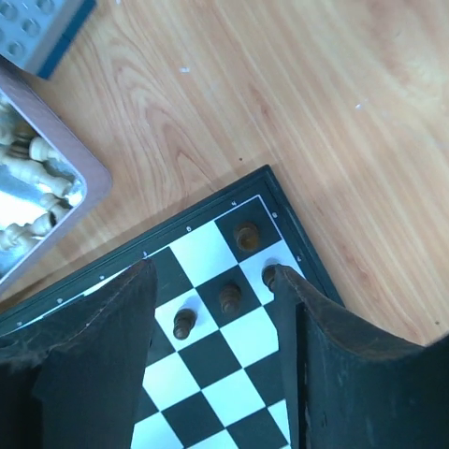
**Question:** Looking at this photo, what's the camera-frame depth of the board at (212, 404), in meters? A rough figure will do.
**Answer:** 0.30 meters

